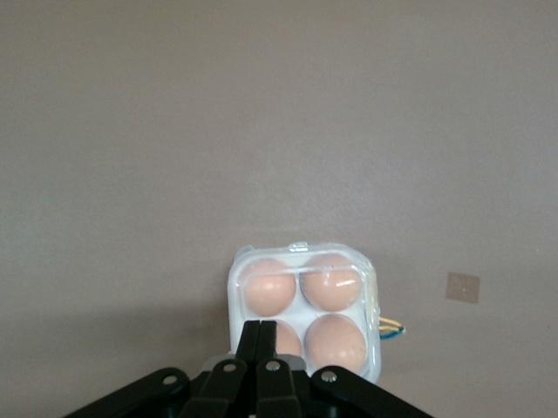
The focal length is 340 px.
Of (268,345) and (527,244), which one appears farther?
(527,244)

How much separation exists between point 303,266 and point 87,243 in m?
0.174

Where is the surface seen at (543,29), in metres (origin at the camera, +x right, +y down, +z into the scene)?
(0.251, -0.176, 0.322)

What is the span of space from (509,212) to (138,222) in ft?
1.056

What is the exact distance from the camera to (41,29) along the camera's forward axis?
28.4 cm

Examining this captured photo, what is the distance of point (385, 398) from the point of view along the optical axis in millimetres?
98

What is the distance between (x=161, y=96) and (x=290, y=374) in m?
0.253

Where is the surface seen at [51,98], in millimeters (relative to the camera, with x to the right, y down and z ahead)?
(-192, -95, 278)

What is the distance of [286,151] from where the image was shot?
28.9cm

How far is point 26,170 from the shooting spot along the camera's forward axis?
27.1cm

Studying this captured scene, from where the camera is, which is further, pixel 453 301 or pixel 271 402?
pixel 453 301

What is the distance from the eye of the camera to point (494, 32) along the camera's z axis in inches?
12.52

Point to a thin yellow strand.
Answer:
[393, 327]

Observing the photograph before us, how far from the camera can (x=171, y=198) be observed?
27.7 centimetres

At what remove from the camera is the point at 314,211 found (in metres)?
0.286

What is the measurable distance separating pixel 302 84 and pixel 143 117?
14.0cm

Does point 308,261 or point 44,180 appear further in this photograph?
point 44,180

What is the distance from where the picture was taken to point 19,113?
275mm
